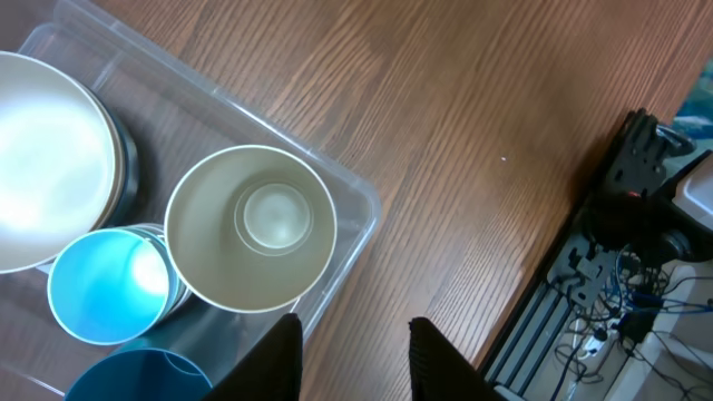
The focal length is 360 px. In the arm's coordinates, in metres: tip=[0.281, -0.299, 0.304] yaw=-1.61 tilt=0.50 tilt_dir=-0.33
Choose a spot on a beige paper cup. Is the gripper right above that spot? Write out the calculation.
Beige paper cup: pixel (251, 213)
Spot straight below the gripper: (323, 262)
Error right in the image ≈ -0.066 m
Error up in the image ≈ 0.026 m
Image right, in the arm's axes = (cos(yaw), sin(yaw)) = (cos(-1.61), sin(-1.61)) = (-0.039, -0.999)
Image up, in the arm's axes = (-sin(yaw), cos(yaw)) = (0.999, -0.039)
Move = error right × image right + error up × image up = -0.066 × (-0.039, -0.999) + 0.026 × (0.999, -0.039) = (0.029, 0.065) m
Target = tip + move = (0.281, -0.299) + (0.029, 0.065) = (0.310, -0.234) m
Length of the move = √(0.029² + 0.065²) = 0.071 m
Lined up (within 0.02 m)? 0.071 ≥ 0.02, so no
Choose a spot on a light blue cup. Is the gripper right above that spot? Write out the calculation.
Light blue cup: pixel (109, 291)
Spot straight below the gripper: (323, 262)
Error right in the image ≈ -0.161 m
Error up in the image ≈ -0.034 m
Image right, in the arm's axes = (cos(yaw), sin(yaw)) = (cos(-1.61), sin(-1.61)) = (-0.039, -0.999)
Image up, in the arm's axes = (-sin(yaw), cos(yaw)) = (0.999, -0.039)
Move = error right × image right + error up × image up = -0.161 × (-0.039, -0.999) + (-0.034) × (0.999, -0.039) = (-0.028, 0.162) m
Target = tip + move = (0.281, -0.299) + (-0.028, 0.162) = (0.253, -0.137) m
Length of the move = √((-0.028)² + 0.162²) = 0.164 m
Lined up (within 0.02 m)? 0.164 ≥ 0.02, so no
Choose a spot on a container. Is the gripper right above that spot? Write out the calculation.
Container: pixel (186, 120)
Spot straight below the gripper: (323, 262)
Error right in the image ≈ -0.134 m
Error up in the image ≈ 0.124 m
Image right, in the arm's axes = (cos(yaw), sin(yaw)) = (cos(-1.61), sin(-1.61)) = (-0.039, -0.999)
Image up, in the arm's axes = (-sin(yaw), cos(yaw)) = (0.999, -0.039)
Move = error right × image right + error up × image up = -0.134 × (-0.039, -0.999) + 0.124 × (0.999, -0.039) = (0.129, 0.129) m
Target = tip + move = (0.281, -0.299) + (0.129, 0.129) = (0.410, -0.170) m
Length of the move = √(0.129² + 0.129²) = 0.182 m
Lined up (within 0.02 m)? 0.182 ≥ 0.02, so no
